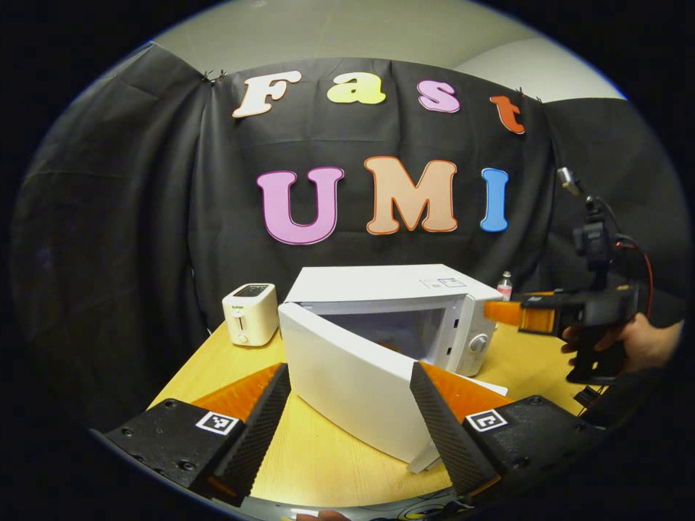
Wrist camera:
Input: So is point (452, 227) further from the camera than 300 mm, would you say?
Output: Yes
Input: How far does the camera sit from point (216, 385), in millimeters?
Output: Around 381 mm
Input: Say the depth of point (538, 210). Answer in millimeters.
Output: Around 764 mm
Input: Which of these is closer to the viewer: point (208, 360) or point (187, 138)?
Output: Point (208, 360)
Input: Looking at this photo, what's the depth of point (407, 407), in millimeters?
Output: Around 177 mm
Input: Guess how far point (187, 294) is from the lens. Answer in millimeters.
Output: Around 711 mm
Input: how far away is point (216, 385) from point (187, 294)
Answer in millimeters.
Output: Around 482 mm
